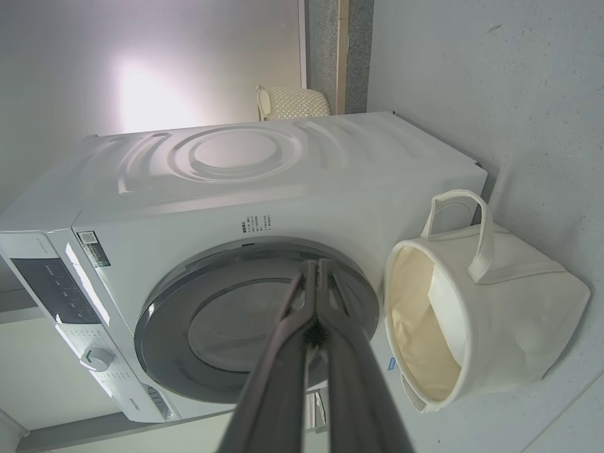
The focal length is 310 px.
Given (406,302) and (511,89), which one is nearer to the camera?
(511,89)

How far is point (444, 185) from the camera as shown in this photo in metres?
0.538

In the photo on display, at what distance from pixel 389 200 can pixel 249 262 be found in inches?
10.31

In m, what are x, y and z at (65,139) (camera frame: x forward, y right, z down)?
(1.220, -0.915, -0.337)

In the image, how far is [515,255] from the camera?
42.5 cm

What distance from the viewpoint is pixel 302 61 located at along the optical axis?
1.303 metres

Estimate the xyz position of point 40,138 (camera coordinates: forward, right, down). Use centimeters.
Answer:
(119.4, -99.4, -33.6)

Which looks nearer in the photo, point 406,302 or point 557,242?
point 557,242

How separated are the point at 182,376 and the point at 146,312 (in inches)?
8.26

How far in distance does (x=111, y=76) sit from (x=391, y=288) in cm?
124.9

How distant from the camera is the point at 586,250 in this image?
406 millimetres

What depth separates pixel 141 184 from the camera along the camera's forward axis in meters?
0.549

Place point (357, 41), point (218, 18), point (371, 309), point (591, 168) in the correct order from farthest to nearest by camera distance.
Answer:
point (218, 18), point (357, 41), point (371, 309), point (591, 168)

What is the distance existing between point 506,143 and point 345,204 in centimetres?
29.7

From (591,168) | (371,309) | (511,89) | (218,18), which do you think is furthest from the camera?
(218,18)

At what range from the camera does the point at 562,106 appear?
0.410 meters

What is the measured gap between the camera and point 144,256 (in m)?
0.491

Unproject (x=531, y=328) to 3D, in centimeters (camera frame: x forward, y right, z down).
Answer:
(39.6, 30.8, 13.8)

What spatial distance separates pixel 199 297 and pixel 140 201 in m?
0.191

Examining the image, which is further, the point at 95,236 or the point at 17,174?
the point at 17,174

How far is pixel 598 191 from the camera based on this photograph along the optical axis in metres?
0.381

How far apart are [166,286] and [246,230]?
161mm

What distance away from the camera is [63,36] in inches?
41.84
